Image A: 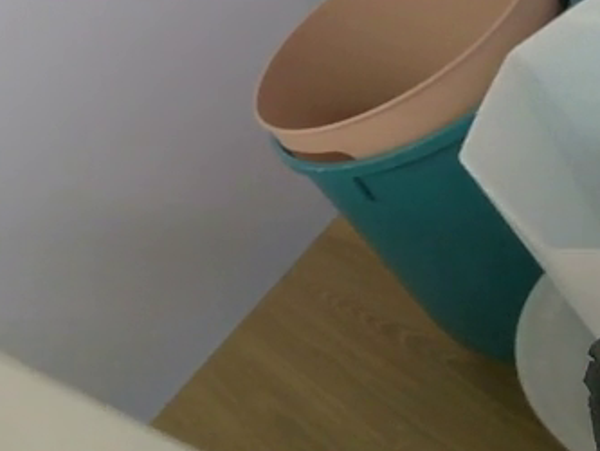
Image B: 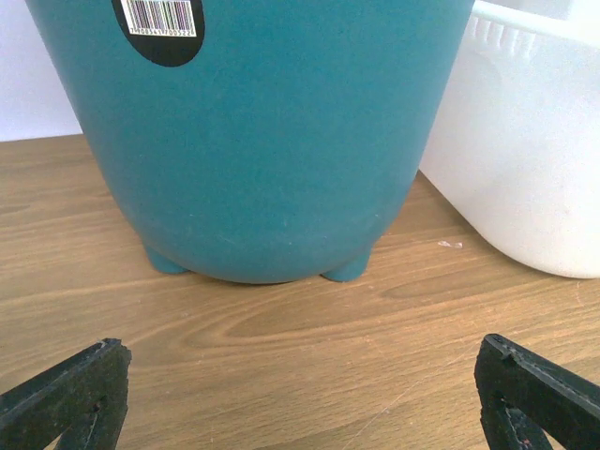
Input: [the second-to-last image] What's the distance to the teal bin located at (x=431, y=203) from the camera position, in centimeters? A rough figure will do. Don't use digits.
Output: forty-five centimetres
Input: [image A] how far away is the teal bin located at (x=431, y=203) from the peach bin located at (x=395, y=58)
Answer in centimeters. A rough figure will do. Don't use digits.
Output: nineteen centimetres
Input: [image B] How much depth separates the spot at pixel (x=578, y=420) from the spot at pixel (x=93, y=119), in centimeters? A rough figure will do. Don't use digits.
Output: nine centimetres
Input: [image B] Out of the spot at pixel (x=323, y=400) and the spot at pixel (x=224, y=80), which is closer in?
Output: the spot at pixel (x=224, y=80)
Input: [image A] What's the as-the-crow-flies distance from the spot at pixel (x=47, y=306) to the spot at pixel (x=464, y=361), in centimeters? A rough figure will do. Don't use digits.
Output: forty-six centimetres
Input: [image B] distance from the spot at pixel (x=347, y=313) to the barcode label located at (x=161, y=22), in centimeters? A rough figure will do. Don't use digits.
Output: seventeen centimetres
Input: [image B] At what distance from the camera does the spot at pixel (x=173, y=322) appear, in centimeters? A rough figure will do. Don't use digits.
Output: twenty-one centimetres
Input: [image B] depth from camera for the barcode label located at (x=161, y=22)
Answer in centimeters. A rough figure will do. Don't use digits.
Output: eleven centimetres
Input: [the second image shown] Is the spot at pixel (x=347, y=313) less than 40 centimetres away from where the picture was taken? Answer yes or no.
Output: yes
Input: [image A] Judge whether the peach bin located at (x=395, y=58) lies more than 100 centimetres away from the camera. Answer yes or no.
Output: no
